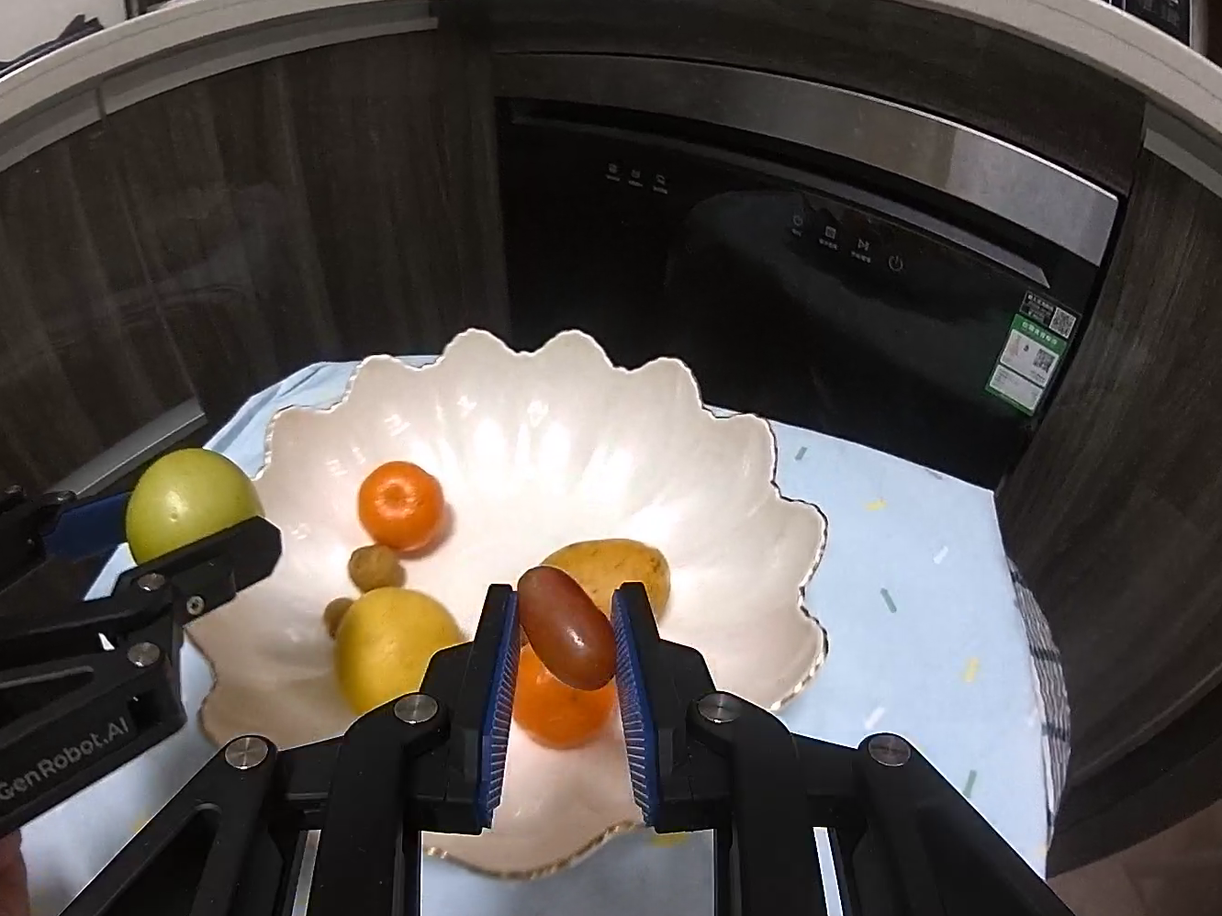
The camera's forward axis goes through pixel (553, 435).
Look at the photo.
What are the camera-frame x, y, z coordinates of the yellow lemon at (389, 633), in inches? The axes are x right, y down, z forward.
[-2.6, 2.7, 7.9]

